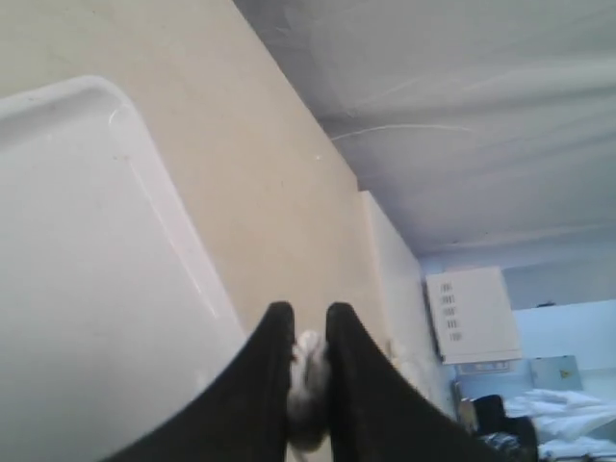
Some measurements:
Prompt: What's the distance from my viewpoint to the point at (150, 137)? Round it. Use a full sentence.
Response: From where the picture was taken, the point at (150, 137) is about 27 centimetres away.

Prompt: Out of the point at (271, 38) and the point at (35, 446), which one is the farther away? Use a full sentence.
Response: For the point at (271, 38) versus the point at (35, 446), the deeper object is the point at (271, 38).

Prompt: What is the distance between the point at (605, 131) and the point at (35, 446), measured point to point? Round it. Use a full sentence.
Response: The point at (35, 446) lies at a distance from the point at (605, 131) of about 113 centimetres.

